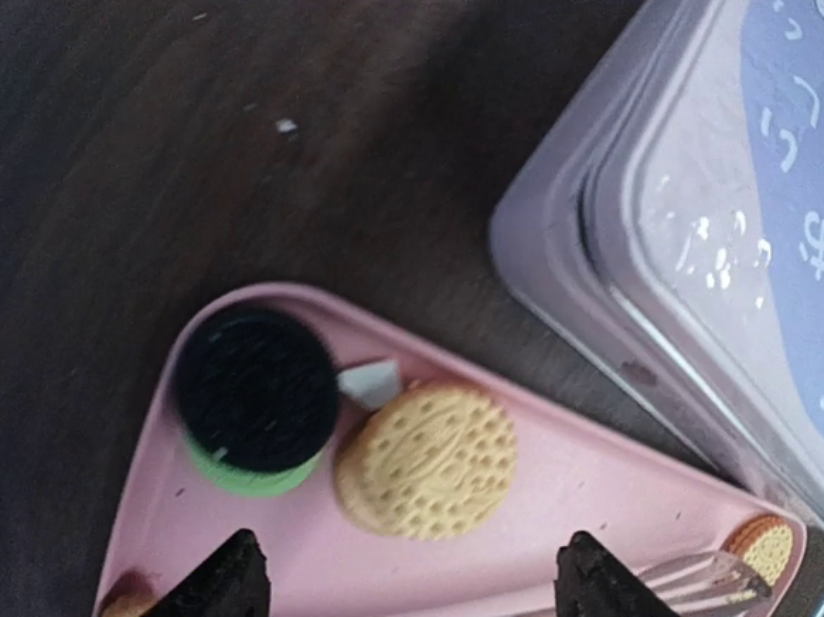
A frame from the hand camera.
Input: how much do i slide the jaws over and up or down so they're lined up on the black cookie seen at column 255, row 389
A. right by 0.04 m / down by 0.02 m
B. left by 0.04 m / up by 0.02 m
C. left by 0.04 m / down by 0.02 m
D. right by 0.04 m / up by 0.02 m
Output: B. left by 0.04 m / up by 0.02 m
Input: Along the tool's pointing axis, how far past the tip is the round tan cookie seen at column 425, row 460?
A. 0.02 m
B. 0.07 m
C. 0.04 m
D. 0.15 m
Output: C. 0.04 m
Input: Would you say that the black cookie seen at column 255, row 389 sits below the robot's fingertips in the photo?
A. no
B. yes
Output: A. no
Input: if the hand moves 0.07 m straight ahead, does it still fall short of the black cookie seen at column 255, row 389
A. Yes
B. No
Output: B. No
